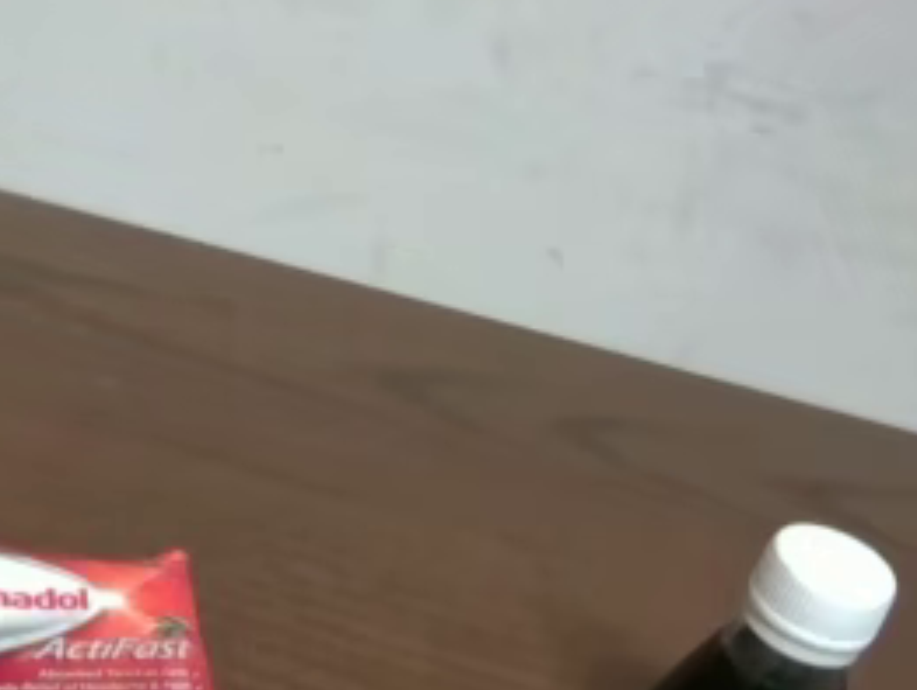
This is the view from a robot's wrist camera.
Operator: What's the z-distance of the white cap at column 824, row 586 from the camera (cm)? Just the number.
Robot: 25.5
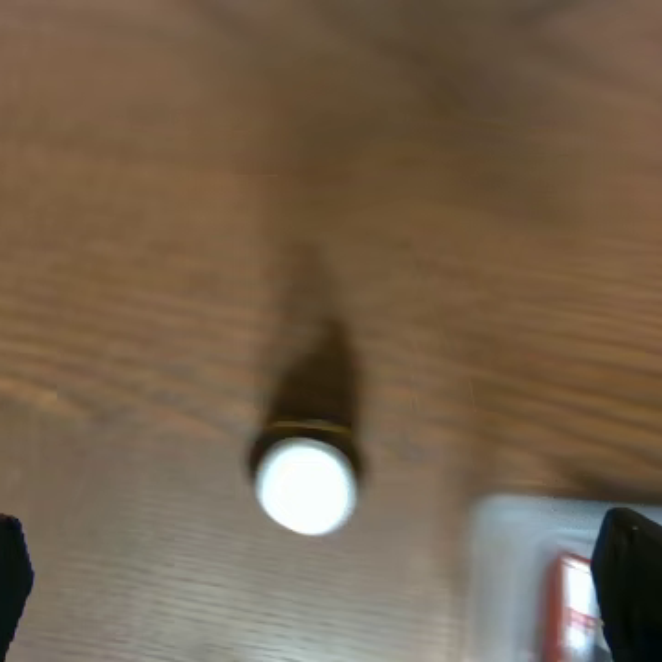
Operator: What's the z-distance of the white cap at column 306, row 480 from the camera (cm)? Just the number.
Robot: 20.2
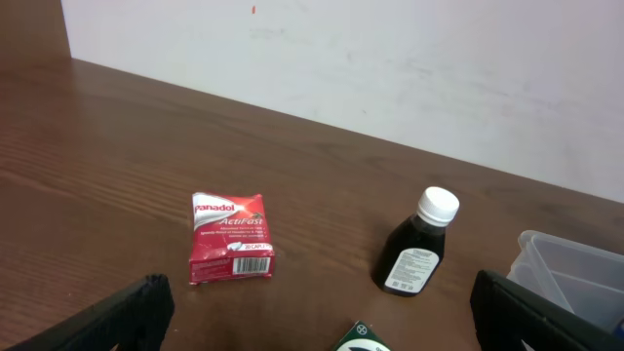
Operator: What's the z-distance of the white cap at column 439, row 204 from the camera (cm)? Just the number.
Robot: 25.5
